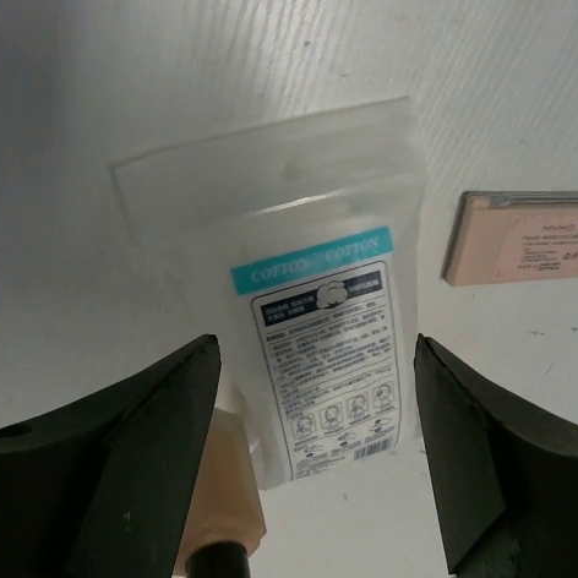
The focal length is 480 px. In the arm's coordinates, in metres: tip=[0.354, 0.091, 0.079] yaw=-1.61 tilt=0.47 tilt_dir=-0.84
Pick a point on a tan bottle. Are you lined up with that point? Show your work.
Tan bottle: pixel (224, 480)
Going straight down, the gripper lands at: (291, 298)
Error right in the picture ≈ -0.035 m
Error up in the picture ≈ -0.073 m
Picture right, in the arm's axes = (cos(yaw), sin(yaw)) = (cos(-1.61), sin(-1.61)) = (-0.039, -0.999)
Picture up, in the arm's axes = (-sin(yaw), cos(yaw)) = (0.999, -0.039)
Move = error right × picture right + error up × picture up = -0.035 × (-0.039, -0.999) + (-0.073) × (0.999, -0.039) = (-0.072, 0.038) m
New position = tip + move = (0.354, 0.091) + (-0.072, 0.038) = (0.282, 0.129) m
Distance to move = √((-0.072)² + 0.038²) = 0.081 m
Lined up (within 0.02 m)? 0.081 ≥ 0.02, so no
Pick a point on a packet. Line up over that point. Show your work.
Packet: pixel (311, 224)
Going straight down, the gripper lands at: (291, 298)
Error right in the picture ≈ 0.011 m
Error up in the picture ≈ 0.021 m
Picture right, in the arm's axes = (cos(yaw), sin(yaw)) = (cos(-1.61), sin(-1.61)) = (-0.039, -0.999)
Picture up, in the arm's axes = (-sin(yaw), cos(yaw)) = (0.999, -0.039)
Move = error right × picture right + error up × picture up = 0.011 × (-0.039, -0.999) + 0.021 × (0.999, -0.039) = (0.021, -0.012) m
New position = tip + move = (0.354, 0.091) + (0.021, -0.012) = (0.375, 0.079) m
Distance to move = √(0.021² + (-0.012)²) = 0.024 m
Lined up before moving (within 0.02 m)? 0.024 ≥ 0.02, so no
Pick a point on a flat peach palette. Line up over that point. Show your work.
Flat peach palette: pixel (545, 235)
Going straight down, the gripper lands at: (291, 298)
Error right in the picture ≈ 0.132 m
Error up in the picture ≈ -0.007 m, ignoring height (the point only appears above the landing spot because of the viewpoint)
Picture right, in the arm's axes = (cos(yaw), sin(yaw)) = (cos(-1.61), sin(-1.61)) = (-0.039, -0.999)
Picture up, in the arm's axes = (-sin(yaw), cos(yaw)) = (0.999, -0.039)
Move = error right × picture right + error up × picture up = 0.132 × (-0.039, -0.999) + (-0.007) × (0.999, -0.039) = (-0.012, -0.132) m
New position = tip + move = (0.354, 0.091) + (-0.012, -0.132) = (0.342, -0.041) m
Distance to move = √((-0.012)² + (-0.132)²) = 0.133 m
Lined up before moving (within 0.02 m)? 0.133 ≥ 0.02, so no
